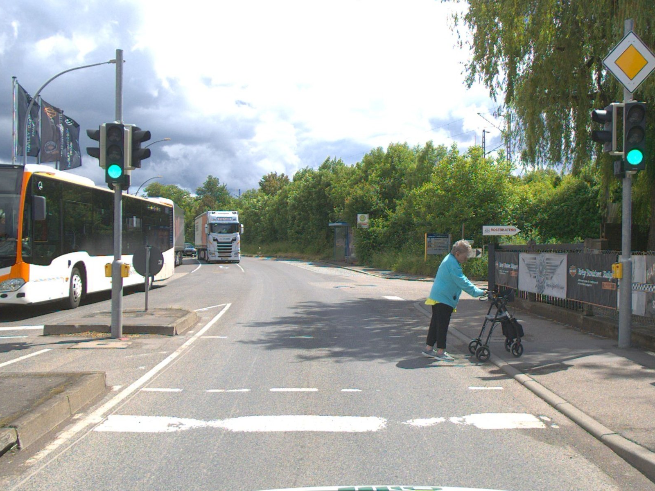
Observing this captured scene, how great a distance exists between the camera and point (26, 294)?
42.7ft

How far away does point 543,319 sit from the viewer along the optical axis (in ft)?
40.3

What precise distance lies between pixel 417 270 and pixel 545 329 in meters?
24.4

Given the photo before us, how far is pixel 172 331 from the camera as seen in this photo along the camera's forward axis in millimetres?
10586

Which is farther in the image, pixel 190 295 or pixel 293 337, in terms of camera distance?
pixel 190 295

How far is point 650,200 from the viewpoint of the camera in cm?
2060

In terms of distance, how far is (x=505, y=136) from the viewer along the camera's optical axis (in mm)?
21078

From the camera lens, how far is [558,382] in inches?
269

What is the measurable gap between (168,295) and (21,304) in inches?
270

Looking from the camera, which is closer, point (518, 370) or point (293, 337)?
point (518, 370)

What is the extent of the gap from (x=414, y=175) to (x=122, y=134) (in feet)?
104

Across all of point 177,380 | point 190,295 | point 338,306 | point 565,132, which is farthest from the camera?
point 190,295

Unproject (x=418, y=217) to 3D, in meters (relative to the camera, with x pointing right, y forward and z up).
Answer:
(5.57, 40.03, 1.66)

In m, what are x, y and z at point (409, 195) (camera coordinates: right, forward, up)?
(5.43, 43.60, 3.13)

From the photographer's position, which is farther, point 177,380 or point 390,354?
point 390,354

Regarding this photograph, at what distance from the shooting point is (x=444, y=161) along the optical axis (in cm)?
3674

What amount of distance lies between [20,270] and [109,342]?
4056mm

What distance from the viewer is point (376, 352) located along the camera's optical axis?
30.0 feet

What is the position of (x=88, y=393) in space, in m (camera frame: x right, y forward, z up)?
(-2.22, 6.26, -1.32)

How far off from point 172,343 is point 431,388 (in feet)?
14.8

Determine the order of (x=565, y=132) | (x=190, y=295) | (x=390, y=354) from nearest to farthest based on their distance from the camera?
(x=390, y=354) < (x=565, y=132) < (x=190, y=295)

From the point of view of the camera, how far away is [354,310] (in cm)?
1488

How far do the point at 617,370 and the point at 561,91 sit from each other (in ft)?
39.4
